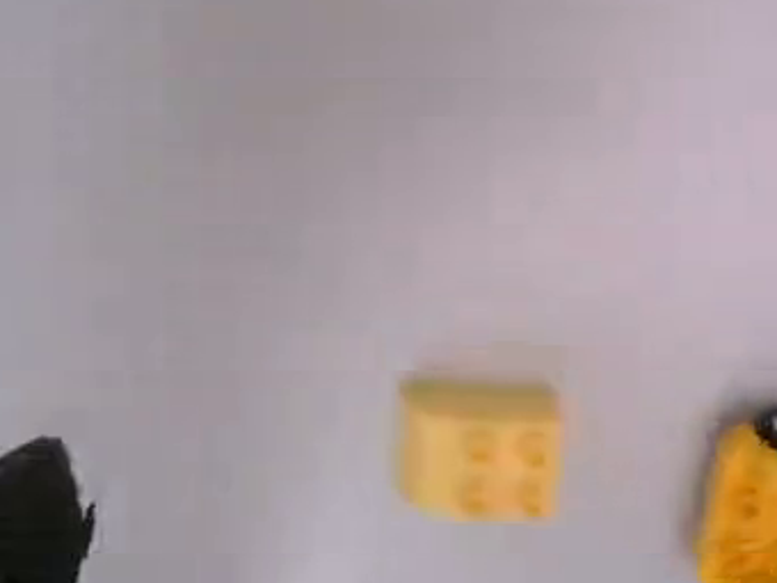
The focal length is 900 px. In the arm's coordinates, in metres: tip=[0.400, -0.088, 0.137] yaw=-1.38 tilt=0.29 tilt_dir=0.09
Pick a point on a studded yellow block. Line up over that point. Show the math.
Studded yellow block: at (478, 451)
Where the gripper would land: (496, 187)
Offset right in the image ≈ -0.006 m
Offset up in the image ≈ -0.073 m
Image right, in the arm's axes = (cos(yaw), sin(yaw)) = (cos(-1.38), sin(-1.38)) = (0.190, -0.982)
Image up, in the arm's axes = (-sin(yaw), cos(yaw)) = (0.982, 0.190)
Move = offset right × image right + offset up × image up = -0.006 × (0.190, -0.982) + (-0.073) × (0.982, 0.190) = (-0.073, -0.008) m
New position = tip + move = (0.400, -0.088) + (-0.073, -0.008) = (0.327, -0.096) m
Length of the move = √((-0.073)² + (-0.008)²) = 0.073 m
Lined up before the move (within 0.02 m)? 0.073 ≥ 0.02, so no
